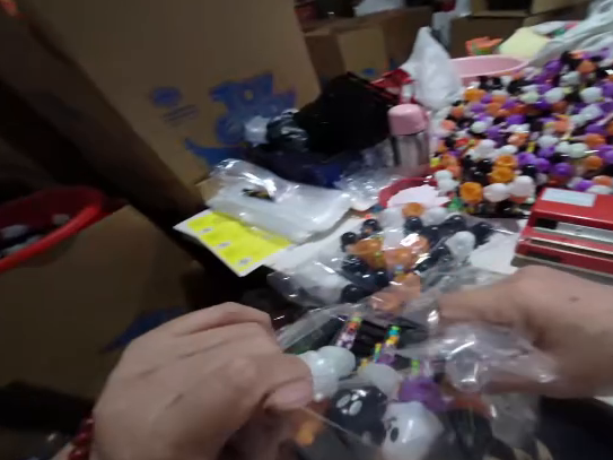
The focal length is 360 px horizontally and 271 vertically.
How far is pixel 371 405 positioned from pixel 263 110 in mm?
810

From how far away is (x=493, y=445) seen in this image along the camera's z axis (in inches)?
13.84

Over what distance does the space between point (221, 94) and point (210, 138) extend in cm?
11.8

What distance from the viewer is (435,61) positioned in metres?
0.830

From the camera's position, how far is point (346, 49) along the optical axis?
7.238 feet

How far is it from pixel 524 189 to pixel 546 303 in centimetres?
43.8

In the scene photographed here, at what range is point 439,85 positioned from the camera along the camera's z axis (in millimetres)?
839

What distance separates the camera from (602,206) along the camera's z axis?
0.425 metres

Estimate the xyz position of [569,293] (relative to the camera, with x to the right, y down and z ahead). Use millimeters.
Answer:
(117, 39, 137)

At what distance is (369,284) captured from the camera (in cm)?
40.3

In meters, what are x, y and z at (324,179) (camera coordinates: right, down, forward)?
(0.041, -0.135, 0.740)

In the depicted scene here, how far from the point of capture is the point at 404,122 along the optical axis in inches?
24.30

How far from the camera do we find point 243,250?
73.1cm

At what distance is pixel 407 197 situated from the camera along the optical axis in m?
0.694

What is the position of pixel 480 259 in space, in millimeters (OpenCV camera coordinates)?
(269, 62, 515)
